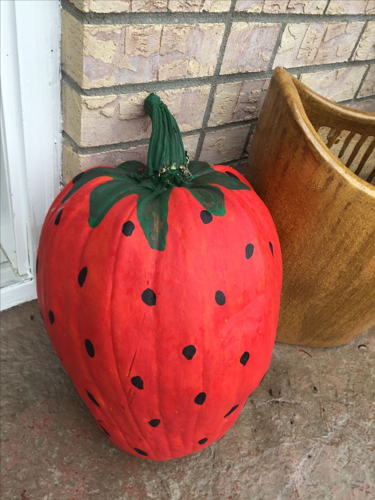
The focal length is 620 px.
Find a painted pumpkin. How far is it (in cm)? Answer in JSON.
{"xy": [161, 295], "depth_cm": 63.8}
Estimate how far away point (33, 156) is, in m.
0.793
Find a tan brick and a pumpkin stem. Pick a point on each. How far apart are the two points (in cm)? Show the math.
Tan brick: pixel (143, 52), depth ≈ 72.6 cm
Pumpkin stem: pixel (165, 145), depth ≈ 71.3 cm
Offset in the image plane ≈ 11.3 cm
Depth offset = 72.6 - 71.3 = 1.3 cm
Straight-line distance = √(offset in the image plane² + depth offset²) = √(11.3² + 1.3²) = 11.4 cm
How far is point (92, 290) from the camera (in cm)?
65.0
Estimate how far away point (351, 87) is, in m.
1.001
